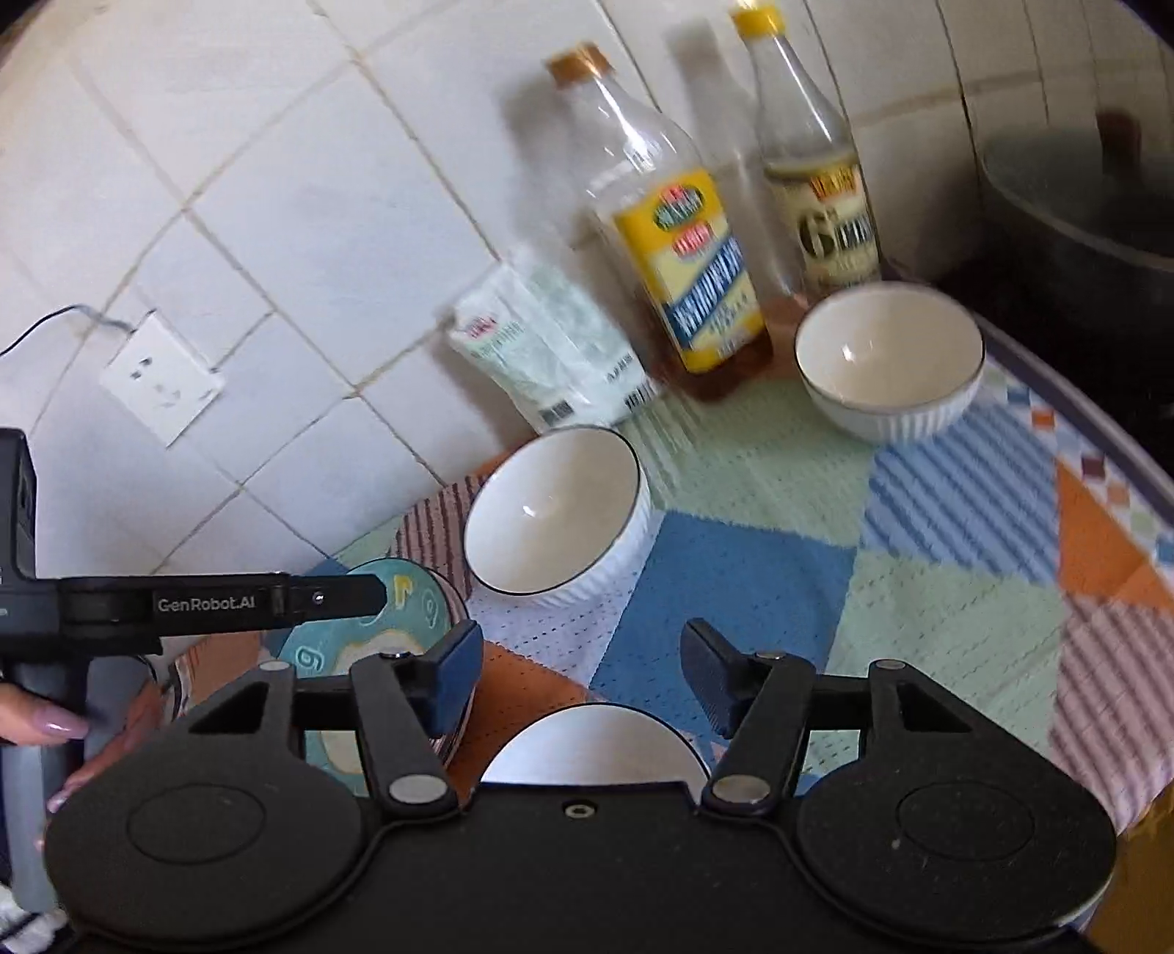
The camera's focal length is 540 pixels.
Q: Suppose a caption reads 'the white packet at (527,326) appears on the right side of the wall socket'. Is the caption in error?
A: no
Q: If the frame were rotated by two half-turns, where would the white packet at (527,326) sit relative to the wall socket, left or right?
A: right
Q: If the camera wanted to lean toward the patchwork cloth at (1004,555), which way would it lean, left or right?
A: right
